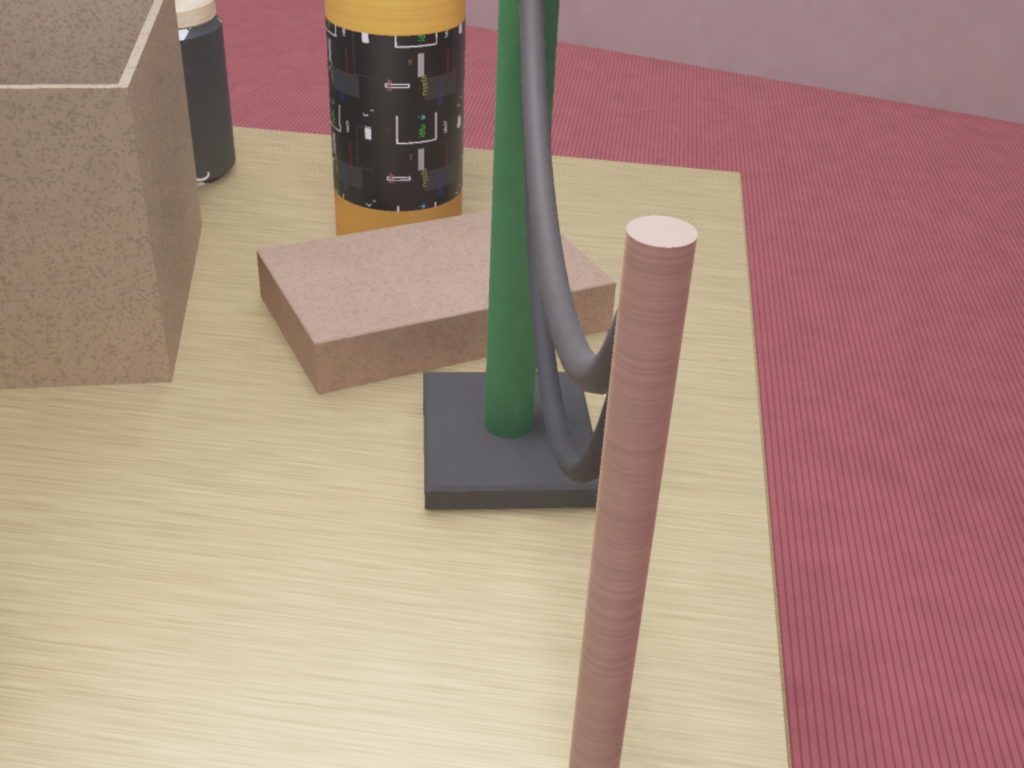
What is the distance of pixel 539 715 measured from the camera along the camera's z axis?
454 mm

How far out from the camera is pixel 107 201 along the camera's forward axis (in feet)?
1.884

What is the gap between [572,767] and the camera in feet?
0.998

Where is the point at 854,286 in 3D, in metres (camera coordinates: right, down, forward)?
(0.724, -0.206, 2.396)

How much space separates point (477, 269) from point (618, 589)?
447mm

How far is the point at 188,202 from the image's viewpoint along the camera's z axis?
2.418 ft

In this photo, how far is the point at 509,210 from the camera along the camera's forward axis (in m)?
0.512

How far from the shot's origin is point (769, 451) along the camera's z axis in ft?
6.229

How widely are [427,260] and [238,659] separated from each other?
303 mm

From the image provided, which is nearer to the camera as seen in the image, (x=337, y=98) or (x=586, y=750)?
(x=586, y=750)

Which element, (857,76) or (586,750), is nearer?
(586,750)

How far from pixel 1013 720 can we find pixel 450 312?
45.01 inches

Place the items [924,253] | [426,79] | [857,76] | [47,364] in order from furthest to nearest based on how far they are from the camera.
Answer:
1. [857,76]
2. [924,253]
3. [426,79]
4. [47,364]

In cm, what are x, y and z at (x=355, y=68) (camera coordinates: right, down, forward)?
(-9.6, -19.3, 69.5)

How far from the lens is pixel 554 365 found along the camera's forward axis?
0.412 m

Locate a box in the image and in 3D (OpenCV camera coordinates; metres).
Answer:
[400, 299], at (-0.065, -0.049, 0.657)

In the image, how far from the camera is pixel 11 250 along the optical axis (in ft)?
1.908

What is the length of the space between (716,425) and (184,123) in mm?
393
